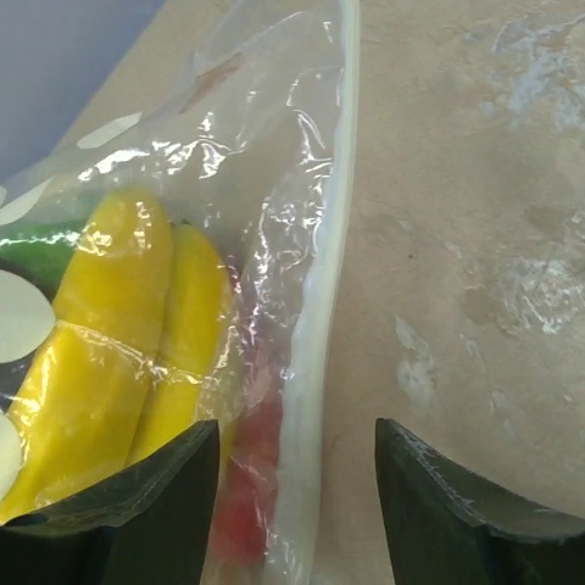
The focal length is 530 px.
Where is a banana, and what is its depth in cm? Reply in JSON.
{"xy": [73, 413], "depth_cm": 15.4}
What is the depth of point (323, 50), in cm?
24.2
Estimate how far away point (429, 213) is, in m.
0.207
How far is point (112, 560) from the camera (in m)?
0.061
